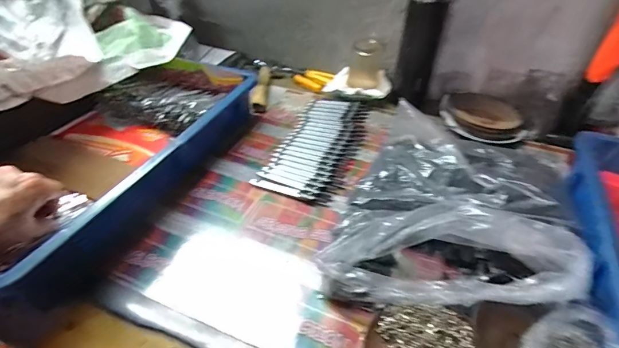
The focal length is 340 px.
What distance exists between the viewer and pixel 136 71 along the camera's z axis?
1.774 feet

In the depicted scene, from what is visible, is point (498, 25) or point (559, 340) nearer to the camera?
point (559, 340)

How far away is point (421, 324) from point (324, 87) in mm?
461

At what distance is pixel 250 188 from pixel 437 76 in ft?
1.308

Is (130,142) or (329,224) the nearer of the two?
(329,224)

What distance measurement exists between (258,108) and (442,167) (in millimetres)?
329

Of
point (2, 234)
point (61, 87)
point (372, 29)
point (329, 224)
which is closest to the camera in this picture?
point (2, 234)

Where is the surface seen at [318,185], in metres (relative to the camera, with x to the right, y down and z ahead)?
(0.013, 0.015, 0.465)

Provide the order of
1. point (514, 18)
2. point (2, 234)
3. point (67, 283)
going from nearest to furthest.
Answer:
1. point (2, 234)
2. point (67, 283)
3. point (514, 18)

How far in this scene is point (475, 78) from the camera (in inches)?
23.69

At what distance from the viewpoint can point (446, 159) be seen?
1.469 ft

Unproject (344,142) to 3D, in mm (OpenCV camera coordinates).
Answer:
(55, -50, 539)

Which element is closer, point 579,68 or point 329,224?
point 329,224

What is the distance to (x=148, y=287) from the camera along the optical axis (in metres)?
0.350

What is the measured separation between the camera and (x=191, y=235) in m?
0.402

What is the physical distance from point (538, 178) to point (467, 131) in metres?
0.149

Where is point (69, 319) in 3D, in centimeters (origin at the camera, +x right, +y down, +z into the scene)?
(-23.0, 13.9, 32.5)

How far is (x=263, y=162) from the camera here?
20.17 inches

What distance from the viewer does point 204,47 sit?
710 millimetres

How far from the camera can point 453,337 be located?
11.93 inches

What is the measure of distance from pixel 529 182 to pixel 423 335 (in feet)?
0.851

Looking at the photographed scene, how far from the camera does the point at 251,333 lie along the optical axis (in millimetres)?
331

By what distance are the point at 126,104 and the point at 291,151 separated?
303 millimetres
